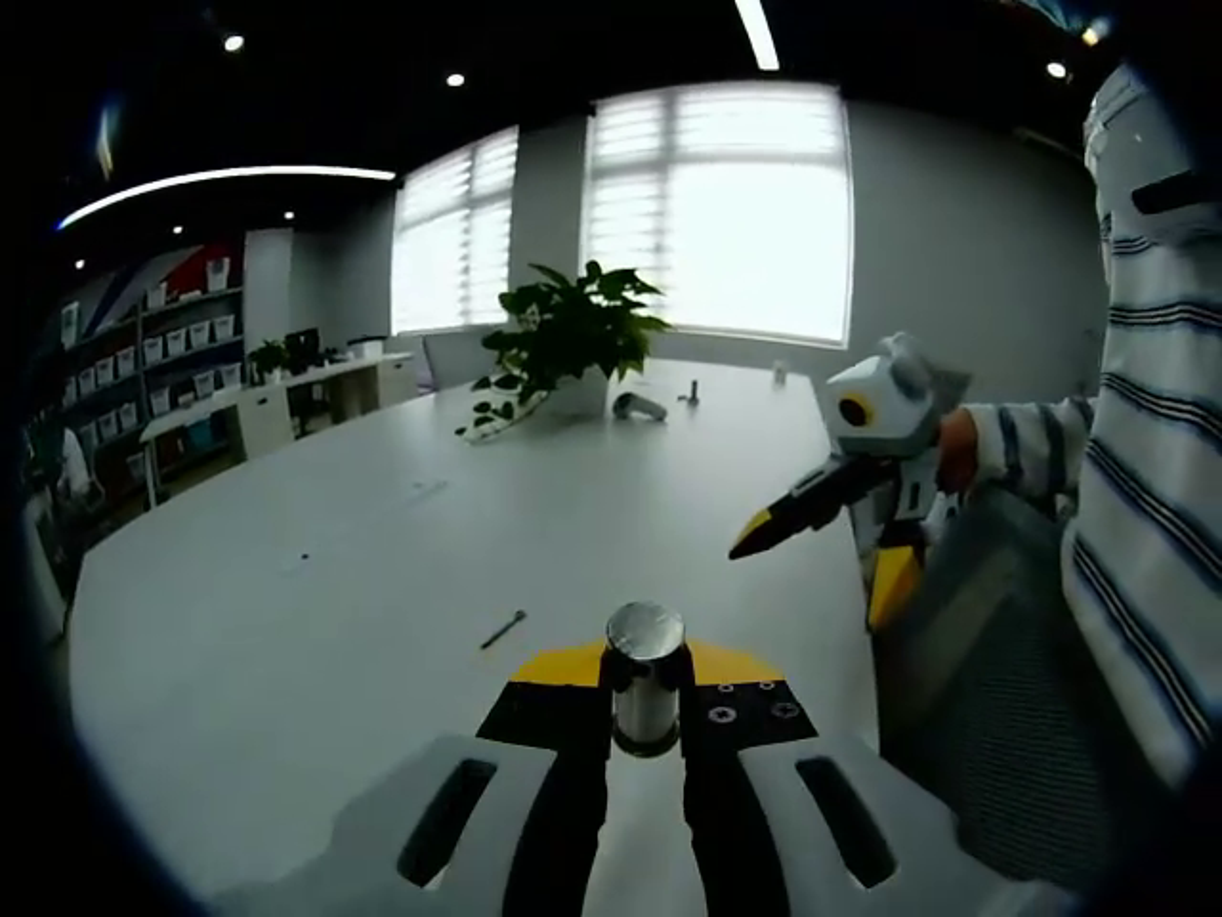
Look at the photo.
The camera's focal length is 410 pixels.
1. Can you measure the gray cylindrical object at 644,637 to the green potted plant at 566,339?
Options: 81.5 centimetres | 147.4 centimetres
81.5 centimetres
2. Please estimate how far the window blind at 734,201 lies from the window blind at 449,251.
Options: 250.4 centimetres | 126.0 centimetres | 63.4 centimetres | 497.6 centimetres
250.4 centimetres
